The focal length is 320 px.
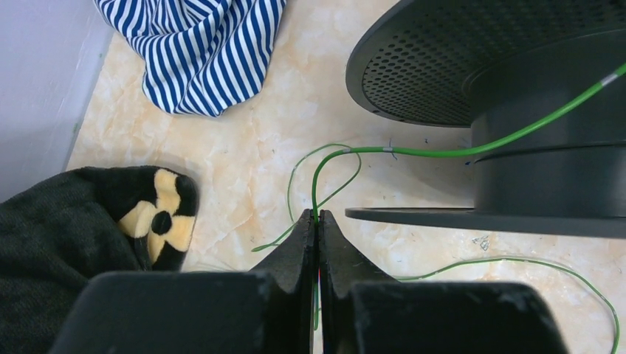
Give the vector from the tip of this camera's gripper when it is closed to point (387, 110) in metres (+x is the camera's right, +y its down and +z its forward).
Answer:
(0.040, -0.057, 0.033)

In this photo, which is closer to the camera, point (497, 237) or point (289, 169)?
point (497, 237)

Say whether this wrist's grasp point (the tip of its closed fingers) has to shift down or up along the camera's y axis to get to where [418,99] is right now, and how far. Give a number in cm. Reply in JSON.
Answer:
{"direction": "up", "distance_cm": 6.0}

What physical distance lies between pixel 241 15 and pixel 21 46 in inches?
9.90

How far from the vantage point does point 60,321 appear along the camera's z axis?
260 mm

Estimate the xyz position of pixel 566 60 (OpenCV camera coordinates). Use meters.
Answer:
(0.087, -0.041, 0.110)

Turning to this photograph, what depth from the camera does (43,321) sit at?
254 millimetres

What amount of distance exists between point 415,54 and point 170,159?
0.951ft

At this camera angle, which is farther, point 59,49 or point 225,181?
point 59,49

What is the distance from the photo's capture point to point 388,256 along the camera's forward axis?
0.266 meters

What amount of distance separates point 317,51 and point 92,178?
26.6 cm

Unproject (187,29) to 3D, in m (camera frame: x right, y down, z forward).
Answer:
(-0.121, -0.136, 0.292)

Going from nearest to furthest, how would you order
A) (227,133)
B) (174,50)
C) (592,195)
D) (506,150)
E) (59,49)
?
(592,195)
(506,150)
(174,50)
(227,133)
(59,49)

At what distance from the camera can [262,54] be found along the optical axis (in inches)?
11.11

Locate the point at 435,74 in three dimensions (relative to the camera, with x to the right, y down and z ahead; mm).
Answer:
(52, -45, 140)

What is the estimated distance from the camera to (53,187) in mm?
311

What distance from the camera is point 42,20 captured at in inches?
13.18

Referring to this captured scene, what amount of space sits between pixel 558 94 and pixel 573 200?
38 millimetres

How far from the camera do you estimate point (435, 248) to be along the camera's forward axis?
254 mm

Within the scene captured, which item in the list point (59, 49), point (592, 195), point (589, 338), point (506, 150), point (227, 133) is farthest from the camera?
point (59, 49)

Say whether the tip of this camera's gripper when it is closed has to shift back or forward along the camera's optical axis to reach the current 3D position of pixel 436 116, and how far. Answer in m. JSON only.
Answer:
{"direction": "forward", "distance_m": 0.037}

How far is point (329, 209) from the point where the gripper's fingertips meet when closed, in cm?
13.4

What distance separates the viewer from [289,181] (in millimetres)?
292

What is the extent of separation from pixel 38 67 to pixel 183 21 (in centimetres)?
19.9

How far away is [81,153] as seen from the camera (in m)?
0.380

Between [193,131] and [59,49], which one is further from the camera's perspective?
[59,49]

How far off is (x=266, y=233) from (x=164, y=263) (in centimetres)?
12.1
